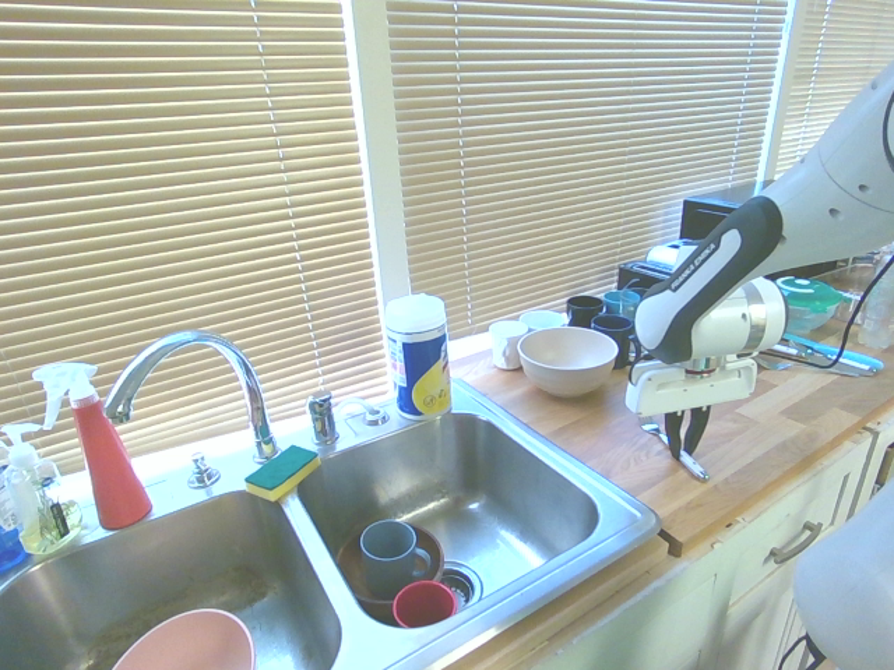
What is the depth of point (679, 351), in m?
0.655
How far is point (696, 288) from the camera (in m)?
0.598
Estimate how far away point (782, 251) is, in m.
0.514
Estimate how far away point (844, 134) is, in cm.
45.0
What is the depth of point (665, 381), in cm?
80.6
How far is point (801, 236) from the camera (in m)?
0.499
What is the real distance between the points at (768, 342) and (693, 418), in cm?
22.5
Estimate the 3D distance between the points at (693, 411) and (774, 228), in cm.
42.0
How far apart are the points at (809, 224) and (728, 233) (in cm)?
7.3
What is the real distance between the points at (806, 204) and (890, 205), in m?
0.059
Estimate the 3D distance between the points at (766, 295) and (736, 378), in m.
0.209
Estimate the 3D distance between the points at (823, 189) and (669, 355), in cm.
24.6
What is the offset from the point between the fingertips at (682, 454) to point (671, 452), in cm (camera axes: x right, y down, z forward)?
-2.0, -0.4, -0.6
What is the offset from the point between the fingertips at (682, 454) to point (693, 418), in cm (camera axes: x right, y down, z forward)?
0.7, -6.1, -2.3
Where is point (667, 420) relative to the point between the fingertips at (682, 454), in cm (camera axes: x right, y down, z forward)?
-3.6, -5.8, -2.8
